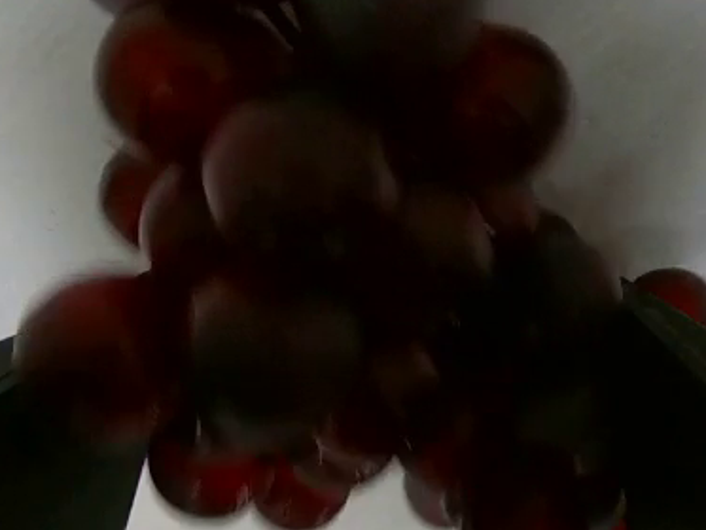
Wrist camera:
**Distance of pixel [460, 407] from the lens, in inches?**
4 in

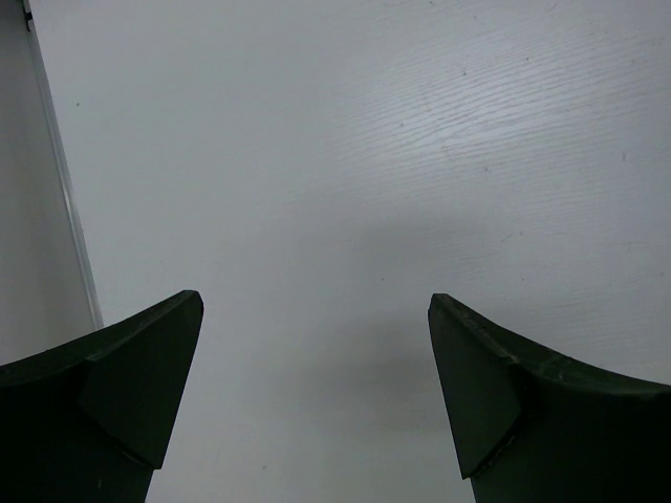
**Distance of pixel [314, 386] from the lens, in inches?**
15 in

